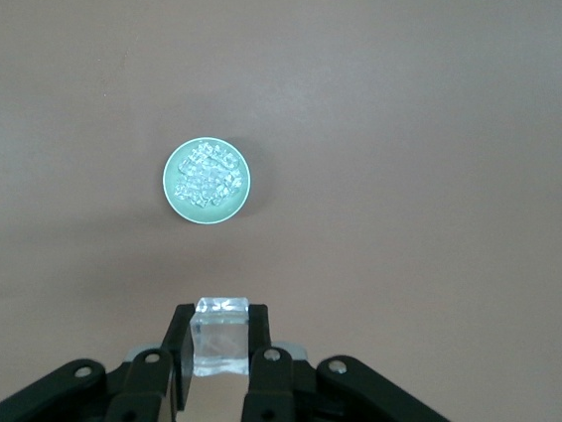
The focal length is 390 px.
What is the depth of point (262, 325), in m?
0.140
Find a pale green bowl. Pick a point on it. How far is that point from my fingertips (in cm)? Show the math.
Where the fingertips would meet: at (221, 325), depth ≈ 16.4 cm
Pale green bowl: at (214, 213), depth ≈ 61.6 cm
Forward = object depth - fingertip depth = 61.6 - 16.4 = 45.2 cm
Right of the fingertips ≈ -4.0 cm
Down from the fingertips ≈ -1.4 cm
Distance = √(forward² + right² + down²) = √(45.2² + (-4.0)² + (-1.4)²) = 45.4 cm
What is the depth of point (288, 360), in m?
0.115
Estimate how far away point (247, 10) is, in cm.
61.2
